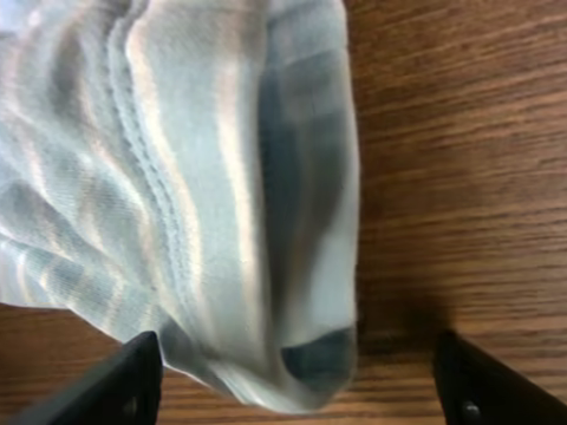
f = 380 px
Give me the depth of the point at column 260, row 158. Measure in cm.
8.7 cm
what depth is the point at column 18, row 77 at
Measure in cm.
9.7 cm
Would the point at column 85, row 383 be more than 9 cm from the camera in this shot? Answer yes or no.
no
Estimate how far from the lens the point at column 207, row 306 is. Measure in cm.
9.9 cm
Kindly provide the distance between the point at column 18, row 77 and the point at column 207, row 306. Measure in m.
0.073 m
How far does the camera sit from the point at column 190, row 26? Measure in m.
0.077 m
